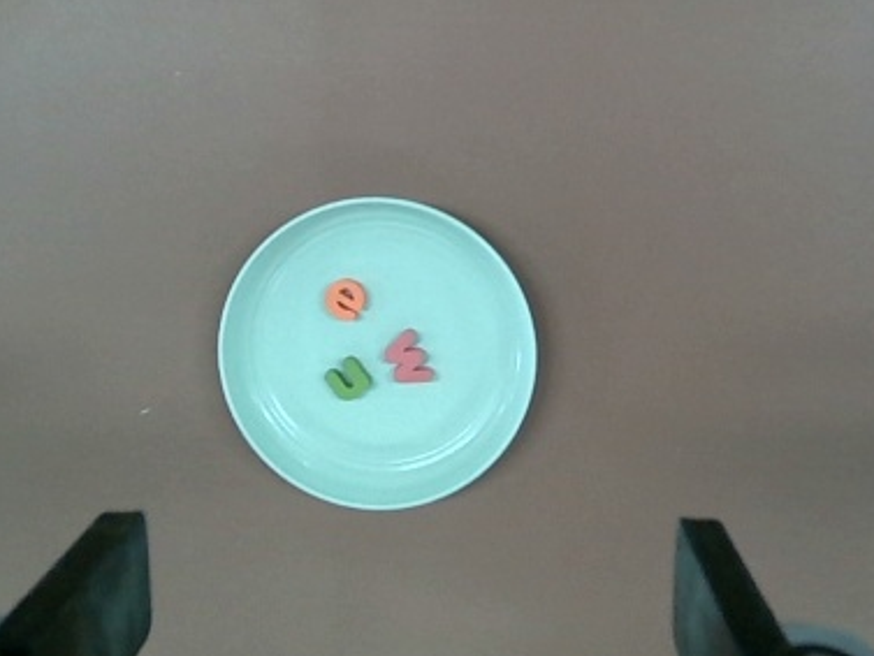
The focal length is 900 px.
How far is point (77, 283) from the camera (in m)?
0.590
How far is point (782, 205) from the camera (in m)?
0.560
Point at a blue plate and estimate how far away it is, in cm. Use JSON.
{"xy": [404, 446], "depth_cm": 58.4}
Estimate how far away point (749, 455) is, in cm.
57.7
